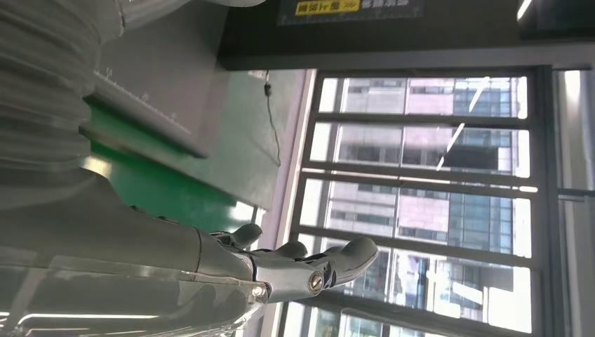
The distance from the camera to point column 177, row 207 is 49 cm.
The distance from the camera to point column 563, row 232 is 207 cm.
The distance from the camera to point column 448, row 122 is 263 cm.
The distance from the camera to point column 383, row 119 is 285 cm.
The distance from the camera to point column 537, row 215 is 218 cm.
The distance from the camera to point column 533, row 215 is 219 cm.
